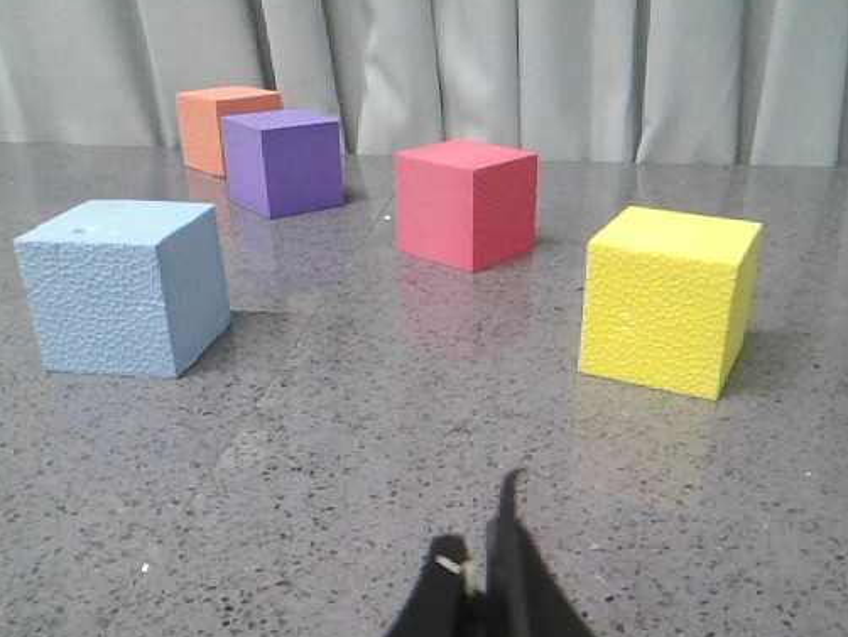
(1) Moving from the yellow foam cube @ [669, 276] to the pink cube @ [467, 193], does the horizontal pixel coordinate increase? Format: JSON
Solution: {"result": "no"}
(2) Moving a pointer rightward across the image, is the yellow foam cube @ [669, 276] reached after the pink cube @ [467, 193]? Format: JSON
Solution: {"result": "yes"}
